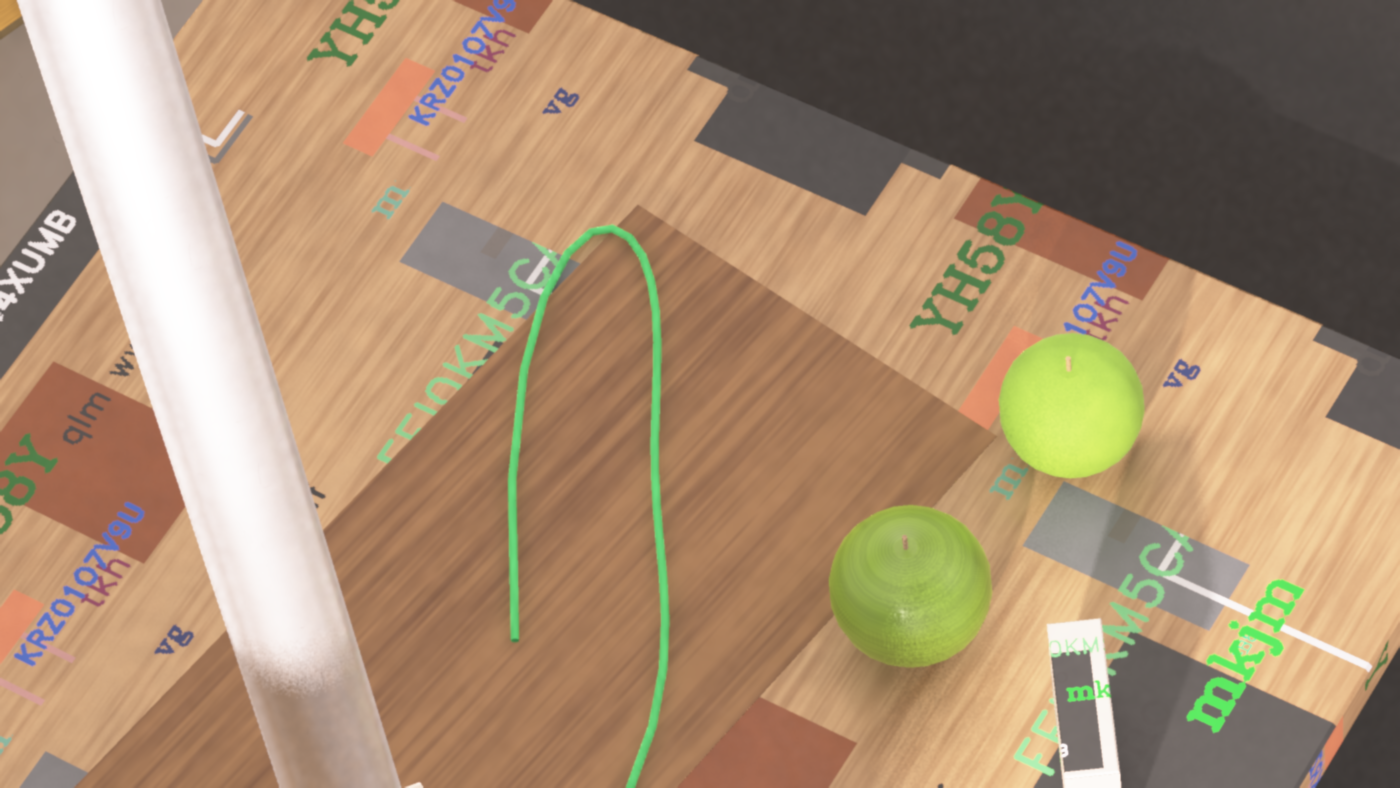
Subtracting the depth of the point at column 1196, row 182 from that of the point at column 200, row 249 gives -85 centimetres.
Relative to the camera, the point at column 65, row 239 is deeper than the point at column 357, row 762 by 43 centimetres.
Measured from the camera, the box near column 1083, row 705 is 269 centimetres away.
